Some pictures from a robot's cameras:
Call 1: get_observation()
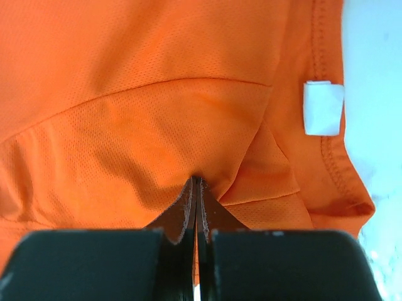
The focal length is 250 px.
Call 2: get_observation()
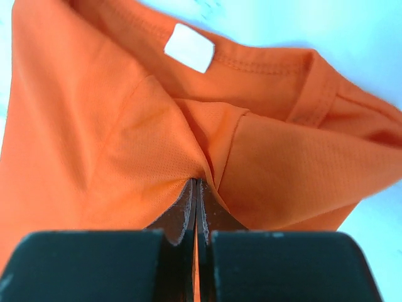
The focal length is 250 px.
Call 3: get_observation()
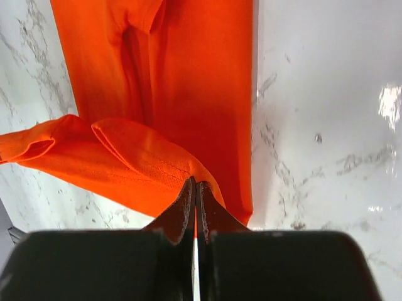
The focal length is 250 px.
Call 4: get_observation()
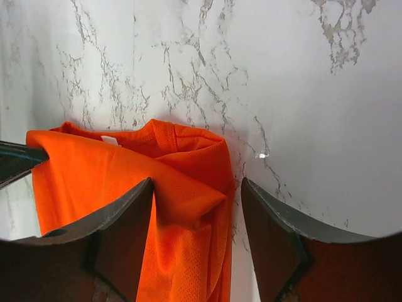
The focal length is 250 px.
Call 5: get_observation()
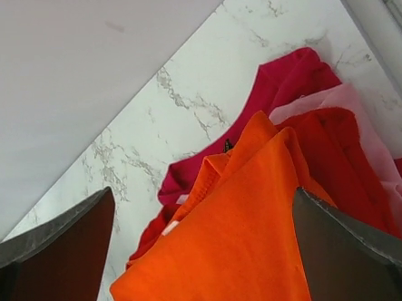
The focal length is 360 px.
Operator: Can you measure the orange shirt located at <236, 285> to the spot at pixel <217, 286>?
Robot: Around 1.6 cm, point to point.
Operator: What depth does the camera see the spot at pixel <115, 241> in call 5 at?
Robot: It's about 47.3 cm away.
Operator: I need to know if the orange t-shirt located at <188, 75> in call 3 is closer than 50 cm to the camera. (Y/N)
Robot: Y
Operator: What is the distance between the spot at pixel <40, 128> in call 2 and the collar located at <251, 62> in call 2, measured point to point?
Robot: Around 13.6 cm, point to point.
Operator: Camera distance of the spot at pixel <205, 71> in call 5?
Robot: I'd estimate 35.7 cm.
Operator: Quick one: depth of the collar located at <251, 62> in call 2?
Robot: Close to 12.7 cm.
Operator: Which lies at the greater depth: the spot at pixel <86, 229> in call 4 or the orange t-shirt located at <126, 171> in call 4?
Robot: That's the orange t-shirt located at <126, 171> in call 4.
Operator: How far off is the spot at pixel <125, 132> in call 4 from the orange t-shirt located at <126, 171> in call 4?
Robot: Approximately 4.7 cm.
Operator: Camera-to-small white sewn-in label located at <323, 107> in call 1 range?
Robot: Somewhere near 12.3 cm.
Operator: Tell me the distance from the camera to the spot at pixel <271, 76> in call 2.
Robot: 12.7 cm from the camera.
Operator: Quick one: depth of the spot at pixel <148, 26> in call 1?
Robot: The spot at pixel <148, 26> in call 1 sits about 12.0 cm away.
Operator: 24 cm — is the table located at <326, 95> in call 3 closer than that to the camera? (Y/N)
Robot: Y
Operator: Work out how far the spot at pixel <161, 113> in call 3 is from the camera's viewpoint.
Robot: It's 23.6 cm away.
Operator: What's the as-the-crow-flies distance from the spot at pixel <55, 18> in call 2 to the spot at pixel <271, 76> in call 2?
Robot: It comes to 12.7 cm.
